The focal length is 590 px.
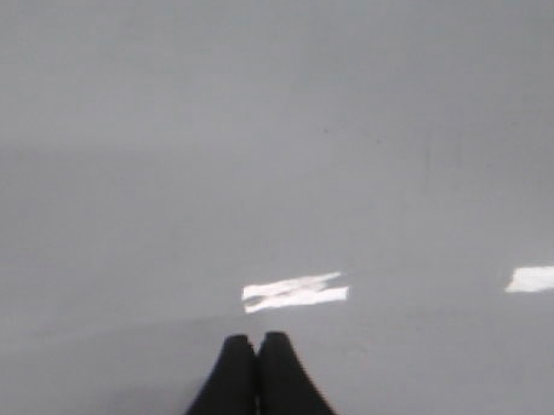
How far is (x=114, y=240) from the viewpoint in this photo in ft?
0.52

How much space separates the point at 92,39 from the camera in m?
0.16

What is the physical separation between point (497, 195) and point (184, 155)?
0.09m

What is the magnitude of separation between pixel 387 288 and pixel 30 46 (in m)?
0.12

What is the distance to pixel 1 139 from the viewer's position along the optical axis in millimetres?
157

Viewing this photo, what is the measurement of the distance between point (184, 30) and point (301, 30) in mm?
32

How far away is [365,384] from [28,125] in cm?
11.5

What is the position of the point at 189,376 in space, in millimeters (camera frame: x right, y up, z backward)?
(-24, -46, -159)

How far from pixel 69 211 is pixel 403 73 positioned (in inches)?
3.90

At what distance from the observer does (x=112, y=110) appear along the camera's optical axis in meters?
0.16

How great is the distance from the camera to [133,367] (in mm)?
159

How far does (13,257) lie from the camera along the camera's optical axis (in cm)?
15.7

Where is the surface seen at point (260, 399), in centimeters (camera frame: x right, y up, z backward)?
(-0.3, -2.9, -8.9)

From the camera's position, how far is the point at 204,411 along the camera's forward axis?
8.4 cm

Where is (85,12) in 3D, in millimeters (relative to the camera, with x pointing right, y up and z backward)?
(-52, 53, -160)

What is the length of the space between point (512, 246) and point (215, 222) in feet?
0.27

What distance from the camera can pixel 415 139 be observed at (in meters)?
0.17

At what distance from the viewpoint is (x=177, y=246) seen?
0.16 meters
